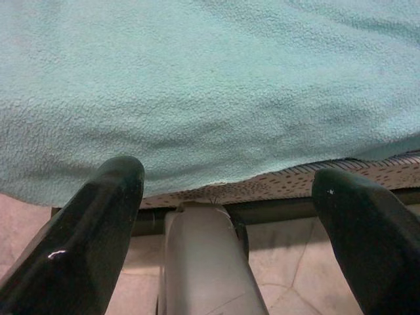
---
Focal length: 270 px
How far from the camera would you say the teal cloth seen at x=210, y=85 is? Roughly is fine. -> Estimated at 172 mm.
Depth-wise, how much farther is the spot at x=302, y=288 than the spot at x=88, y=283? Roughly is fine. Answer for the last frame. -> by 501 mm
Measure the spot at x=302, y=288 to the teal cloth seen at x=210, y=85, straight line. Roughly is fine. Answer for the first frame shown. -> I get 542 mm.
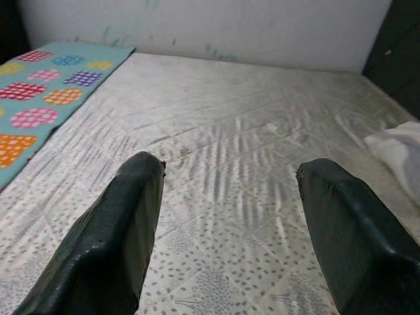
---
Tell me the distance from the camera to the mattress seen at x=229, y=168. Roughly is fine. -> Approximately 703 mm.
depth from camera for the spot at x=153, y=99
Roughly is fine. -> Around 983 mm.
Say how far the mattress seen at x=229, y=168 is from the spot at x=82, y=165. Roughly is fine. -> 372 mm
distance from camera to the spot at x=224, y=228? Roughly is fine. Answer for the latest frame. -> Roughly 547 mm from the viewpoint.
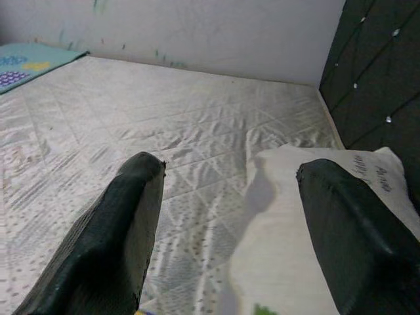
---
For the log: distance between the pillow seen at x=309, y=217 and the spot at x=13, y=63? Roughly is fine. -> Just about 1563 mm.
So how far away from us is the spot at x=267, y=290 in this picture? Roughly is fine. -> Estimated at 337 mm.
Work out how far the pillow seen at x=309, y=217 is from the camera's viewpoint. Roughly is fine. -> Approximately 99 mm.
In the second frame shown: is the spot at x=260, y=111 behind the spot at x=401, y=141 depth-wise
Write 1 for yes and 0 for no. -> 1
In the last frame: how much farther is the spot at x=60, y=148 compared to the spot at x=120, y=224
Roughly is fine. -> Close to 698 mm.
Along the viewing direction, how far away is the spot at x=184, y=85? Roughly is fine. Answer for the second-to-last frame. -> I'd say 1113 mm.
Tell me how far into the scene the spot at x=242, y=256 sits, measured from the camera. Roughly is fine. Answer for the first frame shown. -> The camera is 209 mm from the spot at x=242, y=256.
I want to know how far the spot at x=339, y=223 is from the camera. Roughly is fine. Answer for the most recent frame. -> I'd estimate 75 mm.
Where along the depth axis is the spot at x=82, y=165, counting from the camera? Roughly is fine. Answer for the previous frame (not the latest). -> Estimated at 667 mm.
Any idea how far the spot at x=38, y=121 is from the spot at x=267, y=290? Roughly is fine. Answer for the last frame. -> 873 mm
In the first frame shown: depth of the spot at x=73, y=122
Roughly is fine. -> Roughly 153 mm.
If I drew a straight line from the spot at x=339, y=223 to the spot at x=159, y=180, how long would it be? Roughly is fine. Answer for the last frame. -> Estimated: 59 mm.
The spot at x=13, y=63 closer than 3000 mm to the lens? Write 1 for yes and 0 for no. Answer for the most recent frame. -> 1
